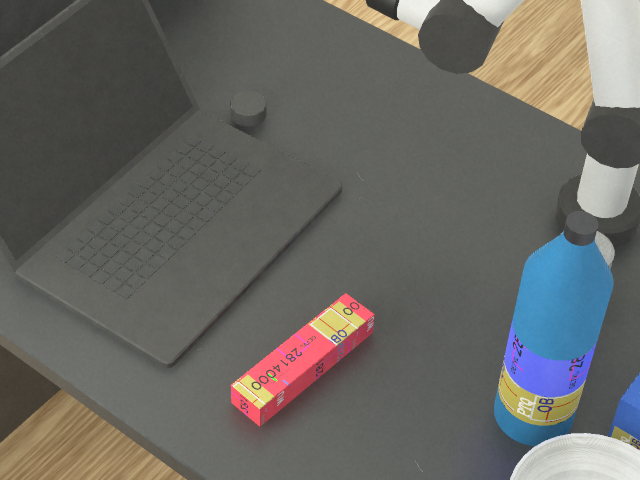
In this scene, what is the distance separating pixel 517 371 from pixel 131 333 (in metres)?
0.44

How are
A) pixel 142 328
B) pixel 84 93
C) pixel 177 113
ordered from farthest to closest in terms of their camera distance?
1. pixel 177 113
2. pixel 84 93
3. pixel 142 328

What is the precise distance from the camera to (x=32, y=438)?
222.2 cm

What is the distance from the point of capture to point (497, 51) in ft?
9.59

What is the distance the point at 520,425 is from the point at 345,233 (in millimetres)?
353

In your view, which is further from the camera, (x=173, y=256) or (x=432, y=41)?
(x=173, y=256)

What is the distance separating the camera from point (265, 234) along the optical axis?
1.62m

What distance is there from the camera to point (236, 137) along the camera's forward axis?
1735 millimetres

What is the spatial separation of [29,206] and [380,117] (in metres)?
0.49

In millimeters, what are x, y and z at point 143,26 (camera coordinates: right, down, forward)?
(-224, -271, 1687)

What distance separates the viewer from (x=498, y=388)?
1.44 meters

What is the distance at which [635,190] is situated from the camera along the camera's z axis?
1.66m

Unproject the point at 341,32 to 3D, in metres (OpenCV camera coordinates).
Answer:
(0.031, -0.298, 1.903)

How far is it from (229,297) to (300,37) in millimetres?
498

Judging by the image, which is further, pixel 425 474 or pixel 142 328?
pixel 142 328

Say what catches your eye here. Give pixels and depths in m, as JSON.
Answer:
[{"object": "box", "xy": [302, 359], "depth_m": 1.468}]

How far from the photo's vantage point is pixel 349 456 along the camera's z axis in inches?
56.18

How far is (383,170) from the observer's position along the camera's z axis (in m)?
1.72
